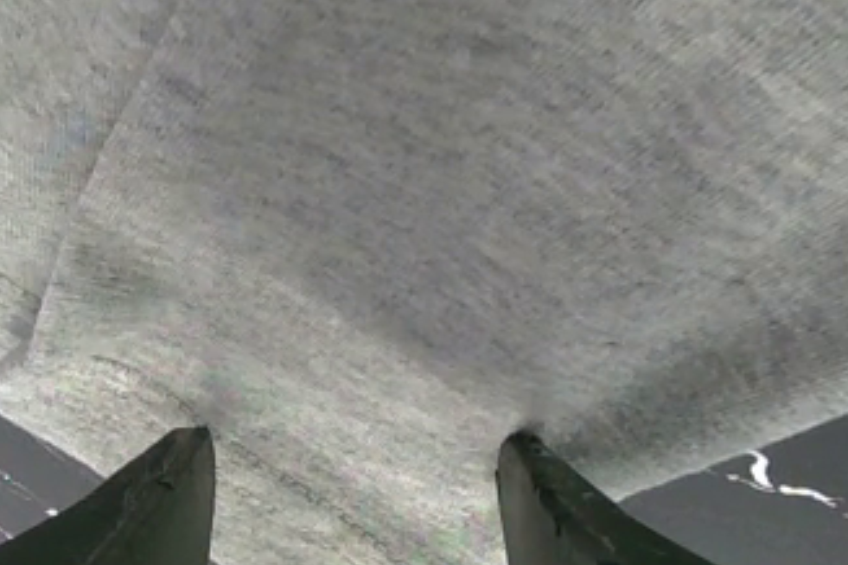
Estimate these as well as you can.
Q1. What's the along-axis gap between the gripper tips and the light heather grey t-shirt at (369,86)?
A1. Approximately 0.7 cm.

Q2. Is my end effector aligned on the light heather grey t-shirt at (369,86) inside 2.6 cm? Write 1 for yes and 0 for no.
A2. 0

